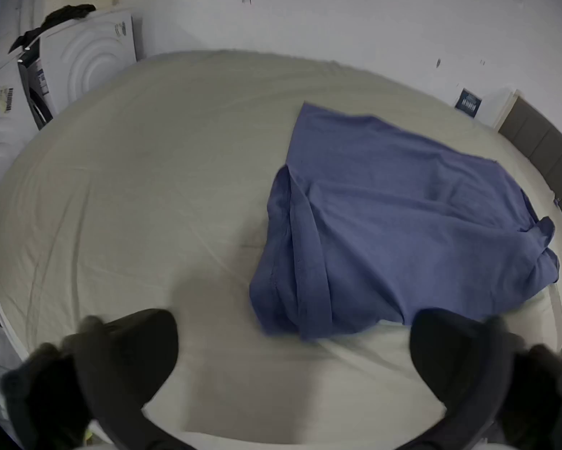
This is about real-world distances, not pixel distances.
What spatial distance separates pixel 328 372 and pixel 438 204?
0.768ft

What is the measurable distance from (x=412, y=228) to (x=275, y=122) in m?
0.245

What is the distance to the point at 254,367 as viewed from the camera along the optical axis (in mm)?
124

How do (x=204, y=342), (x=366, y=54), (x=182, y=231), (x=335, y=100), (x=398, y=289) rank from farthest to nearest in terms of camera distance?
(x=366, y=54) → (x=335, y=100) → (x=182, y=231) → (x=398, y=289) → (x=204, y=342)

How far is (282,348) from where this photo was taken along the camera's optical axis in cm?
13.4

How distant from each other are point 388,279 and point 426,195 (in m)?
0.152

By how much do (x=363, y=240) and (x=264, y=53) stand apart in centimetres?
88.1

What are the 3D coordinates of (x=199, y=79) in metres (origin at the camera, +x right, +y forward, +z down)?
(-0.212, 0.401, -0.357)

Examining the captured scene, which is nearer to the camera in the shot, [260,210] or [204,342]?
[204,342]

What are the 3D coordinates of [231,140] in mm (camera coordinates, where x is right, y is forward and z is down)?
(-67, 256, -112)

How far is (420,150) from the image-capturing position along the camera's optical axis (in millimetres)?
287

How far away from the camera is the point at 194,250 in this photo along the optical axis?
0.170 m

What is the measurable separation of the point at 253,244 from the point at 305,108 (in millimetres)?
269

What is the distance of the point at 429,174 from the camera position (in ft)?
0.836

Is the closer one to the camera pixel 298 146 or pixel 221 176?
pixel 221 176

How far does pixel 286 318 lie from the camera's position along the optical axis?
0.471 feet

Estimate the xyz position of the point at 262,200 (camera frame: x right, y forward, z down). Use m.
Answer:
(-0.019, 0.205, -0.024)

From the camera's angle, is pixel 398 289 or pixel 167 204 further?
pixel 167 204

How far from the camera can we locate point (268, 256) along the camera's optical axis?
16.7 centimetres

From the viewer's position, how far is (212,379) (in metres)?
0.116

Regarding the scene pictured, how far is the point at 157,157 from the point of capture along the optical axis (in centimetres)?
23.0

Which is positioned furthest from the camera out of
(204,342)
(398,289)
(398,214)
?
(398,214)

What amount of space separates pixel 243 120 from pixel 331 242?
23.4 cm
